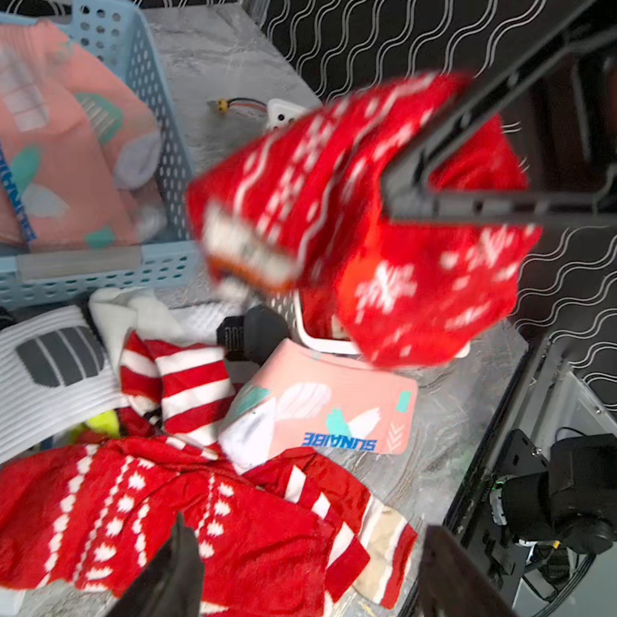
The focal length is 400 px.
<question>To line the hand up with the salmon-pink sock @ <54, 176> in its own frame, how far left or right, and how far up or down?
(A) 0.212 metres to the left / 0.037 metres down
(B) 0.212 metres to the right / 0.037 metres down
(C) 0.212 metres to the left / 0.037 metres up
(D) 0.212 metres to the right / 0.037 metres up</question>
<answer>(C)</answer>
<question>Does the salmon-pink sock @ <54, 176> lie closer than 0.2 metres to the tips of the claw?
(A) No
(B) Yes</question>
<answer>(A)</answer>
